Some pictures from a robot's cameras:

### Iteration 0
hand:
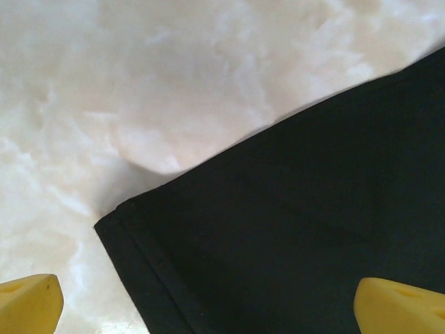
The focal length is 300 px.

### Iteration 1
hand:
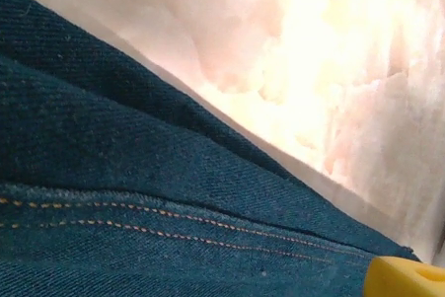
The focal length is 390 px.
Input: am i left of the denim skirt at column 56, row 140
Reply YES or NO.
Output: NO.
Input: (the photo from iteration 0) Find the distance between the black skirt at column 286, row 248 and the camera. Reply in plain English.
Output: The black skirt at column 286, row 248 lies at roughly 8.2 inches from the camera.
